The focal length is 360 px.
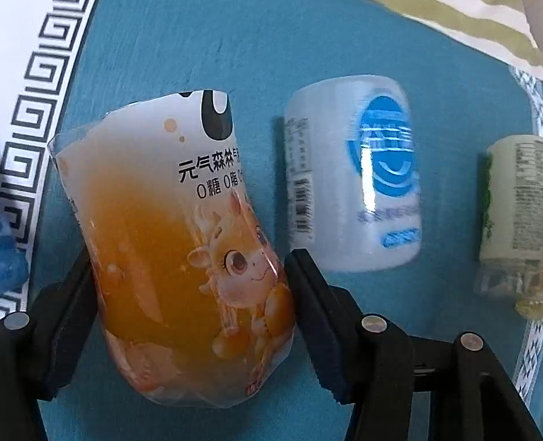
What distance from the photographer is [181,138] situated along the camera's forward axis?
8.0 centimetres

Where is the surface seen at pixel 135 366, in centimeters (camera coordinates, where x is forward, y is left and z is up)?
(8.5, 3.4, -4.1)

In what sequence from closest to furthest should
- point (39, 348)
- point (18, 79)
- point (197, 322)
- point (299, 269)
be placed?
point (39, 348)
point (197, 322)
point (299, 269)
point (18, 79)

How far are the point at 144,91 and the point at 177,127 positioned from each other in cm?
9.8

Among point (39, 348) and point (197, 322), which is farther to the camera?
point (197, 322)

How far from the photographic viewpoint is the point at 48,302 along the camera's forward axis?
75 mm

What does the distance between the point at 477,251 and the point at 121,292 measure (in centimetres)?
24.6

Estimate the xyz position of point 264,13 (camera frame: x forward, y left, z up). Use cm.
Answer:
(18.5, 0.0, 12.1)

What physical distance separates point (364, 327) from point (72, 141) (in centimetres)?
8.6

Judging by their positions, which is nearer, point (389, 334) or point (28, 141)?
point (389, 334)

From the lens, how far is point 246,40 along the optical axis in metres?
0.180

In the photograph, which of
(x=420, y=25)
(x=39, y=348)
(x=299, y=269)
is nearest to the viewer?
(x=39, y=348)

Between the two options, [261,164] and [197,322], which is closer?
[197,322]

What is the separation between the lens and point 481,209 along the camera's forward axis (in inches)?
9.45

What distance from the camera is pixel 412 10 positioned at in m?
0.494

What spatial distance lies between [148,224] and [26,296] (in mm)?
104

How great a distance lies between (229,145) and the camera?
0.091m

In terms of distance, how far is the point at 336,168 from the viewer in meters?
0.133

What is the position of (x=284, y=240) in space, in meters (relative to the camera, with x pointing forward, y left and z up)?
(0.180, -0.007, -0.010)

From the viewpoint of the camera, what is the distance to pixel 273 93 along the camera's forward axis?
7.22 inches

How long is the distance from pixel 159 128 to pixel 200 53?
114mm

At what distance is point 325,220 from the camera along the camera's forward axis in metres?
0.138

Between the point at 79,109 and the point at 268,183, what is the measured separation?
0.332ft
